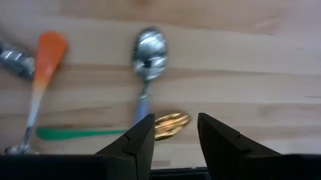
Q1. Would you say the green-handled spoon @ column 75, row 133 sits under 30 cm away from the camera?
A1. Yes.

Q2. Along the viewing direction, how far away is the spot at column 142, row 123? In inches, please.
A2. 3 in.

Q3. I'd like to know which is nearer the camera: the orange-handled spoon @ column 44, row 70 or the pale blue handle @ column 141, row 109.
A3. The orange-handled spoon.

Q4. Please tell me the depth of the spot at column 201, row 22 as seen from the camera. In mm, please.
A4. 160 mm.

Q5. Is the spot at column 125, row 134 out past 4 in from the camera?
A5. No.

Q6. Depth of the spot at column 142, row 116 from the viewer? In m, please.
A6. 0.21 m.

